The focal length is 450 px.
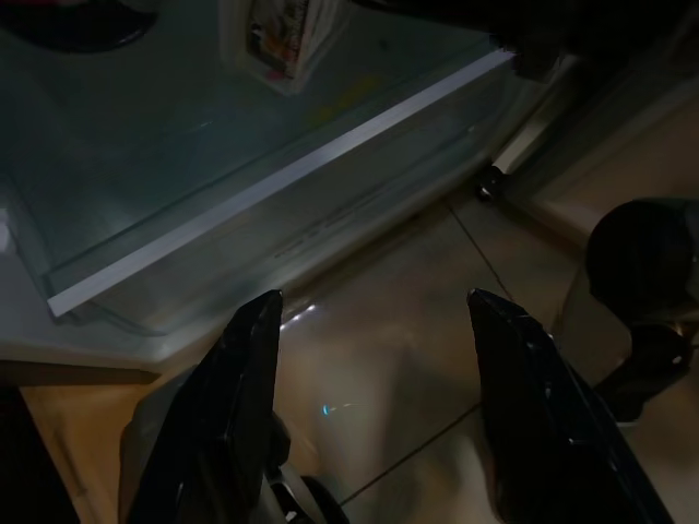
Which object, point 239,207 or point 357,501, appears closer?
point 239,207

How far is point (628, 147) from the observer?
496 millimetres

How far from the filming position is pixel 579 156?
0.553 meters

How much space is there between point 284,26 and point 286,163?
0.369 ft

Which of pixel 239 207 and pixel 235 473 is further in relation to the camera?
pixel 239 207

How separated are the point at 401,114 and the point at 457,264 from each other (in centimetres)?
46.2

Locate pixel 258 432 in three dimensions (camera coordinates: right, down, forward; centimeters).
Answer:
(-1.8, 3.3, 8.5)

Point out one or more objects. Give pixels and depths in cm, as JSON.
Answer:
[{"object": "tiled floor", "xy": [382, 382], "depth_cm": 69.0}]

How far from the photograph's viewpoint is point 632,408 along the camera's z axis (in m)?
0.449

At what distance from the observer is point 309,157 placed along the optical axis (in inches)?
13.29

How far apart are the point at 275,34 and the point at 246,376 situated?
0.250m

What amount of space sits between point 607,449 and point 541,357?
18 millimetres

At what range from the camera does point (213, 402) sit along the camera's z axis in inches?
2.87

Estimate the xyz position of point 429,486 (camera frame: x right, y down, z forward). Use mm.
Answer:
(114, 340, 667)

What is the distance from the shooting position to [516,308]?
96mm

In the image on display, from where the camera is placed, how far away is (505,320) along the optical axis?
0.295ft

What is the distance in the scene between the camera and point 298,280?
66.4 centimetres

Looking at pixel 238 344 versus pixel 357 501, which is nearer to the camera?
pixel 238 344
